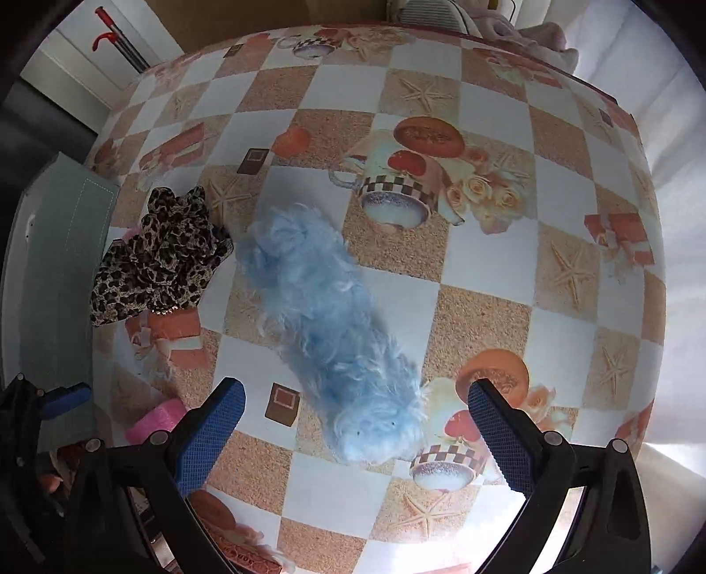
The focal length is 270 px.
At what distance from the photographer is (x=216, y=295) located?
16.9 centimetres

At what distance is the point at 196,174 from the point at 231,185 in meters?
0.045

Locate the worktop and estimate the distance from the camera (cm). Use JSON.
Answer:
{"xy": [552, 274], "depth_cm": 14.9}

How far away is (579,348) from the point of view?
0.465 ft

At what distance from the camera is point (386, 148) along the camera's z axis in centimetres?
16.8

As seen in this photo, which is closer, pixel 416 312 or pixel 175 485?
pixel 175 485

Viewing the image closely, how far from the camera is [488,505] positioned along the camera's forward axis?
13.6 cm

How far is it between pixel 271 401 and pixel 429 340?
10.5 cm

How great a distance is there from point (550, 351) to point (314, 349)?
15.0cm

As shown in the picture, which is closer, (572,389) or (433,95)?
(572,389)

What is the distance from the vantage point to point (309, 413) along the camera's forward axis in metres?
0.155

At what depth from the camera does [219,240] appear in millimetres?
153

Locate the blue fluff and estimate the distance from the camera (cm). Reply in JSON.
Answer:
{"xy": [329, 336], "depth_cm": 11.4}

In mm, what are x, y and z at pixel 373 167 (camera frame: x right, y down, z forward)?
(12, -90, 167)

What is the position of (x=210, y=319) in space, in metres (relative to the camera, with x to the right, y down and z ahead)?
(-0.099, 0.013, 0.167)

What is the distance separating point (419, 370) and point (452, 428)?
0.145 feet

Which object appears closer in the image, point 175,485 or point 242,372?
point 175,485

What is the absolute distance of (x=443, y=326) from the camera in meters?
0.154

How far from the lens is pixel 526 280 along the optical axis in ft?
0.495
